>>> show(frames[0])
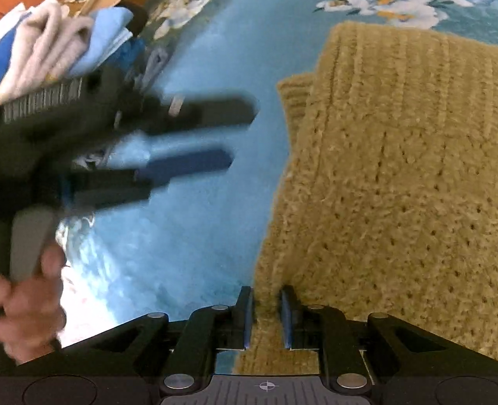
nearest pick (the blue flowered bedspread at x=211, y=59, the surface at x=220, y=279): the surface at x=220, y=279
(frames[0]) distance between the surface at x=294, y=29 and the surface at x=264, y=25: 0.059 m
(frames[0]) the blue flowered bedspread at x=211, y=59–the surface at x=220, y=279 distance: 0.324 m
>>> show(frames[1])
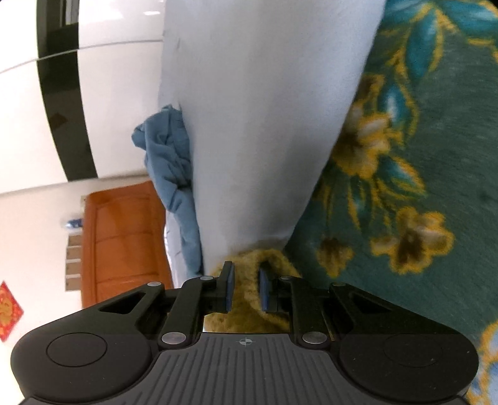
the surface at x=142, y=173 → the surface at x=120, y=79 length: 0.798 m
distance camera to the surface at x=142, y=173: 1.719 m
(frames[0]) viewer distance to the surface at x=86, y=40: 0.378 m
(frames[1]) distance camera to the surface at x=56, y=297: 1.026 m
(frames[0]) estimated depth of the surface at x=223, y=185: 0.292 m
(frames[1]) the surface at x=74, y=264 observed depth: 1.197 m
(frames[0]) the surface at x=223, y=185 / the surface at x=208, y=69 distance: 0.212 m
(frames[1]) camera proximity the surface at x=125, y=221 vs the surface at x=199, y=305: the surface at x=199, y=305
